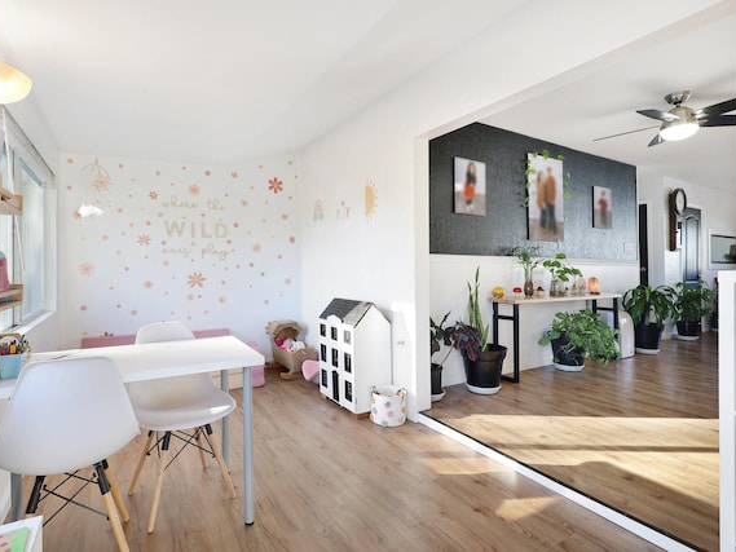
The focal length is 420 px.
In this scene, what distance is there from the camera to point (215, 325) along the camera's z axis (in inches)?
169

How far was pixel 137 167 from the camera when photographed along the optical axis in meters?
3.92

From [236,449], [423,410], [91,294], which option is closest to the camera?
[236,449]

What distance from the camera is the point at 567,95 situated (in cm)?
326

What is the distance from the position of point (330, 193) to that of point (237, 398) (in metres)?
2.05

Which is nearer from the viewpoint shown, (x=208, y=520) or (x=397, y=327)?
(x=208, y=520)

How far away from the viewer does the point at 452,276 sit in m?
3.70

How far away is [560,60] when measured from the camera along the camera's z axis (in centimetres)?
199

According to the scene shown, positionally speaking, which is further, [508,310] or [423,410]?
[508,310]

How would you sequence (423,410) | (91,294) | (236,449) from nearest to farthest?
1. (236,449)
2. (423,410)
3. (91,294)

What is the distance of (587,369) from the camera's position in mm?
4319

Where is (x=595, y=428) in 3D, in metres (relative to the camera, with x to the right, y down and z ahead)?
(1.47, 0.99, 2.77)

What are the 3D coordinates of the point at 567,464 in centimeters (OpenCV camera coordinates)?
(105, 100, 227)

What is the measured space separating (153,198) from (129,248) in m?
0.53

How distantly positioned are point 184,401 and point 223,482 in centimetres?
50

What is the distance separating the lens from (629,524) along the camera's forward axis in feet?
5.82

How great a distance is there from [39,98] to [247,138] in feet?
4.73

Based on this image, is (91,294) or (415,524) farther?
(91,294)

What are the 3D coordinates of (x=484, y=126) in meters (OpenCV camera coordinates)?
(1.07, -1.39, 3.93)

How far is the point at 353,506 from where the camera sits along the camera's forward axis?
1.95m

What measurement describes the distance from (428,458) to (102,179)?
3629 millimetres

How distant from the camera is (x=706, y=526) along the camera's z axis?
1.73m

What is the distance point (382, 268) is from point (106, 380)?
219 centimetres
